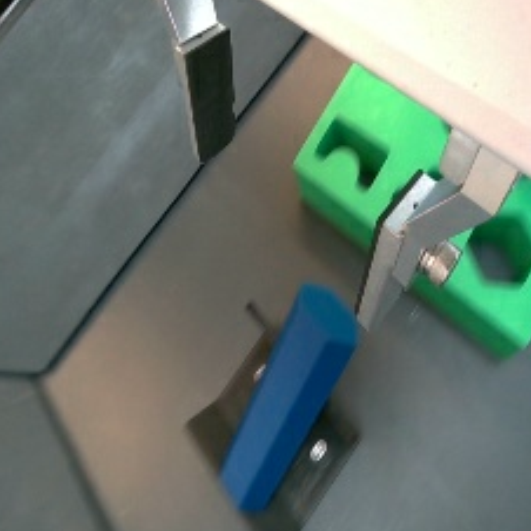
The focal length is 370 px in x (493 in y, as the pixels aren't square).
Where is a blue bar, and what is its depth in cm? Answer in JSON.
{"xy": [320, 334], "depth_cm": 23.3}
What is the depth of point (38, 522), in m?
0.346
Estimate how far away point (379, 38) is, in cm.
7.7
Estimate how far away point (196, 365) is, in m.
0.387
